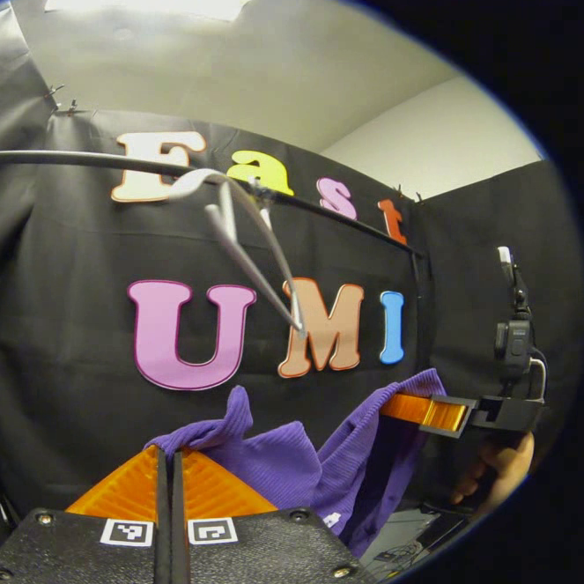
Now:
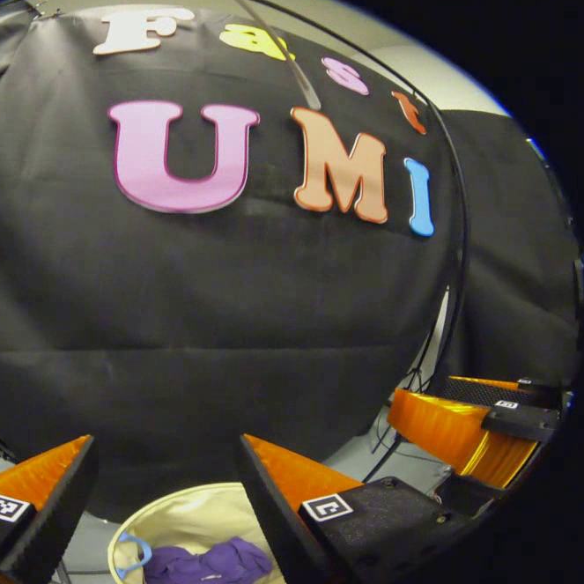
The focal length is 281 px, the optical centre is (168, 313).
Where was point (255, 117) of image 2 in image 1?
[252, 296]
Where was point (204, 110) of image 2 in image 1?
[210, 292]
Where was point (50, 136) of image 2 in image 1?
[81, 316]
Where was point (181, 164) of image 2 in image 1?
[189, 348]
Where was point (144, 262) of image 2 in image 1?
[158, 428]
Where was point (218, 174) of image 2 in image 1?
[218, 357]
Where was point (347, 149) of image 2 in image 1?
[328, 309]
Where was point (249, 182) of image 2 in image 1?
[243, 361]
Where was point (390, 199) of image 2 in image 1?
[363, 342]
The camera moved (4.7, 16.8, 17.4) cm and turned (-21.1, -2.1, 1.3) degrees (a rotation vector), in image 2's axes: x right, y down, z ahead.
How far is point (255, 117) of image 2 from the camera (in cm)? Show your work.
Same point in image 1: (252, 296)
Lens distortion: too large to triangulate
Depth ~ 42.5 cm
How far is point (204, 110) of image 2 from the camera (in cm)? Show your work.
Same point in image 1: (210, 292)
Lens distortion: too large to triangulate
Depth ~ 41.4 cm
